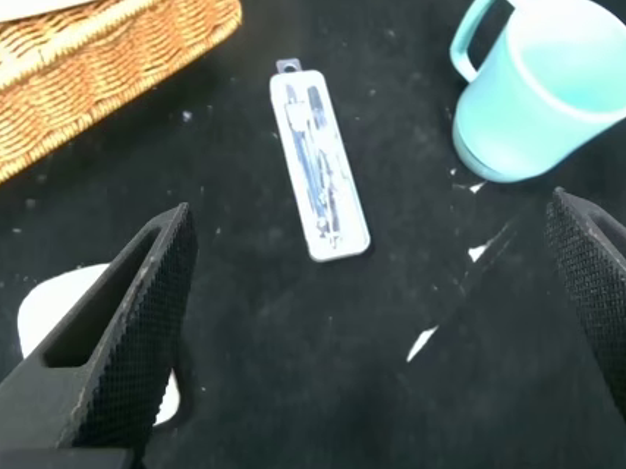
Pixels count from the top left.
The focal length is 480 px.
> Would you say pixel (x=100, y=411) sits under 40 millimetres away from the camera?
nope
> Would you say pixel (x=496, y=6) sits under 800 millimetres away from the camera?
yep
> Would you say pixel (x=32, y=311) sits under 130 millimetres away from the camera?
nope
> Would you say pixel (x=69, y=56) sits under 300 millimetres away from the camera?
yep
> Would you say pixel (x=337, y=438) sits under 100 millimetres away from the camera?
nope
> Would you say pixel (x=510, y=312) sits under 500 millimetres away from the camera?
yep
